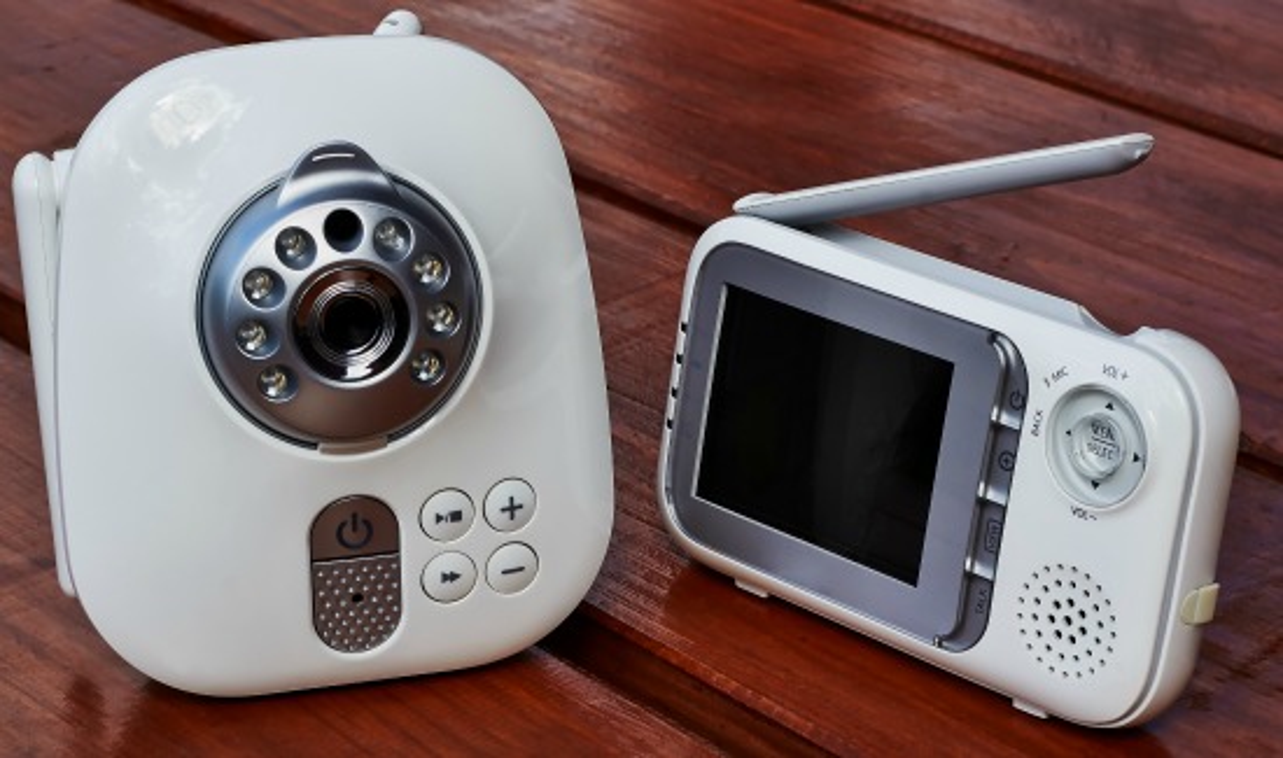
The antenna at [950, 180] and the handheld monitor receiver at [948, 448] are 4.7 cm apart.
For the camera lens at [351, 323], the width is 2.0 cm.
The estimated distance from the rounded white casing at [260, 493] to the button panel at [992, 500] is 12.8 cm.
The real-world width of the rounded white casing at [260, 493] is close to 9.6 cm.
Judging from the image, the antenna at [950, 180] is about 7.3 cm long.
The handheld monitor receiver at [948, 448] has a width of 11.0 cm.
